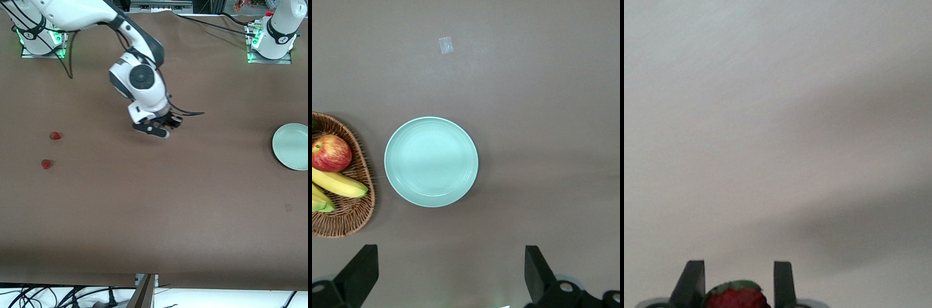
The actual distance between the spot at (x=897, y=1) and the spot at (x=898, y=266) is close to 5.7 inches.
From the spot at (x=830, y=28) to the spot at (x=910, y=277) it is 5.8 inches.
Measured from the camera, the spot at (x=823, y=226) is 8.9 inches away.
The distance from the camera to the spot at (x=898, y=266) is 8.8 inches.
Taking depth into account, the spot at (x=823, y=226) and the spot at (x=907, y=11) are 4.9 inches apart.
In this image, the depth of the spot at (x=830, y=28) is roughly 7.6 inches.
